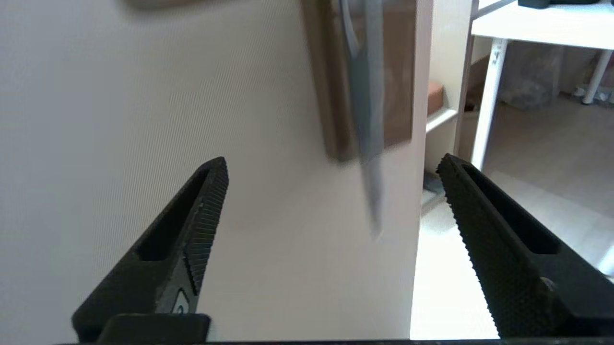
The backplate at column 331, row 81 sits 8.3 inches from the camera.
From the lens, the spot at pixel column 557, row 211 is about 45.9 inches away.
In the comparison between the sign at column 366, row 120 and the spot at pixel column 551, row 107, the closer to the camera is the sign at column 366, row 120.
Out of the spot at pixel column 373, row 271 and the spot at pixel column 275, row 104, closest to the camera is the spot at pixel column 275, row 104.
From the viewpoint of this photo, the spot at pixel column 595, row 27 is 27.2 inches away.
